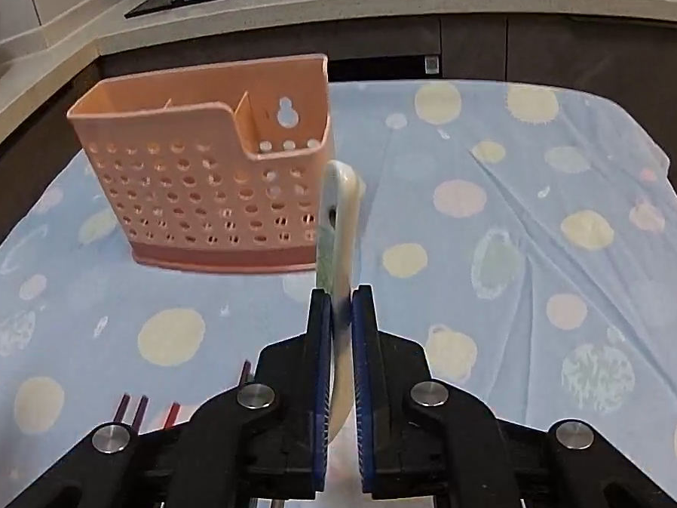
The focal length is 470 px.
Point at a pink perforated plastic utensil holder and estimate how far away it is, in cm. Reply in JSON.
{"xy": [207, 160], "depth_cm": 29.7}
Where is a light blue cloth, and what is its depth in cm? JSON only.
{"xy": [529, 241], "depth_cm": 34.4}
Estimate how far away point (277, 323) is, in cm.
31.3
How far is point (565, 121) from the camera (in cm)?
46.7
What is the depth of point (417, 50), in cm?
79.6
